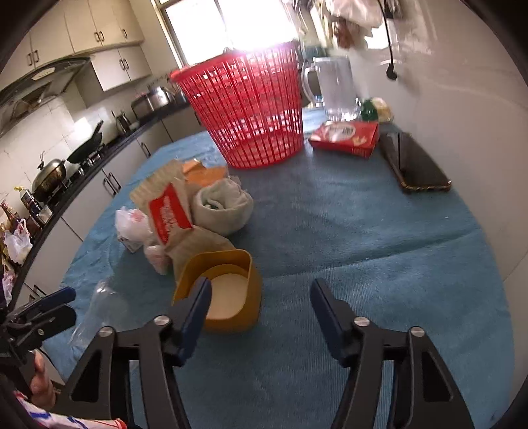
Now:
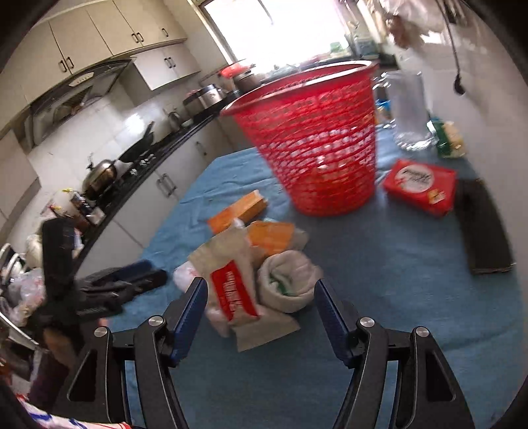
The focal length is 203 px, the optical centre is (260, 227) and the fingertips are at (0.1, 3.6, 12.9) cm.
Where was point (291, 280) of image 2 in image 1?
[224, 203]
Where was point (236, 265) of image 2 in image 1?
[172, 188]
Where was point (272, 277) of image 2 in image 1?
[206, 202]
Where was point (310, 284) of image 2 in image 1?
[241, 199]
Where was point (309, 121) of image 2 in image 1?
[239, 79]
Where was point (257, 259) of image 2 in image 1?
[193, 191]
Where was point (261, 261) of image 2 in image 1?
[196, 191]
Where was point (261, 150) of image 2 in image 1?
[198, 110]
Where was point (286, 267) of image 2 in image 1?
[219, 192]
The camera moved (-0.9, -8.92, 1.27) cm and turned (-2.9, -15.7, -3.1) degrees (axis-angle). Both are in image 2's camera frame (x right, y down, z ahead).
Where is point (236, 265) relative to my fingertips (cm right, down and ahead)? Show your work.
Match in image 1: (172, 188)
Lens distortion: small
Without the rotation = (172, 188) rotated by (2.9, 15.7, 3.1) degrees = (234, 177)
Shift in y = 177 − 265 = -88 px
Pixels from centre = 177 − 227 = -50 px
Depth = (focal length × move down − pixels from centre × move ahead) / shift = (203 × (-8.92) − (-50) × 1.27) / (-88) = (-1810.76 − (-63.5)) / (-88) = -1747.26 / (-88) = 19.9 cm
Right of the camera = (x − centre x) × depth / focal length = (236 − 260) × 19.9 / 203 = -2.4 cm
Down from the camera = (y − centre y) × depth / focal length = (265 − 227) × 19.9 / 203 = 3.7 cm
From the fingertips = (right, down, depth) − fingertips = (-2.4, 3.7, 19.9) − (0.1, 3.6, 12.9) = (-2.5, 0.1, 7.0) cm
Between the fingers? no
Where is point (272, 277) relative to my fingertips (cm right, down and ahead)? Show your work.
Match in image 1: (206, 202)
Lens distortion: small
Without the rotation = (206, 202) rotated by (2.9, 15.7, 3.1) degrees = (264, 191)
Shift in y = 191 − 277 = -86 px
Pixels from centre = 191 − 227 = -36 px
Depth = (focal length × move down − pixels from centre × move ahead) / shift = (203 × (-8.92) − (-36) × 1.27) / (-86) = (-1810.76 − (-45.72)) / (-86) = -1765.04 / (-86) = 20.5 cm
Right of the camera = (x − centre x) × depth / focal length = (272 − 260) × 20.5 / 203 = 1.2 cm
Down from the camera = (y − centre y) × depth / focal length = (277 − 227) × 20.5 / 203 = 5.0 cm
From the fingertips = (right, down, depth) − fingertips = (1.2, 5.0, 20.5) − (0.1, 3.6, 12.9) = (1.1, 1.4, 7.6) cm
Between the fingers? no
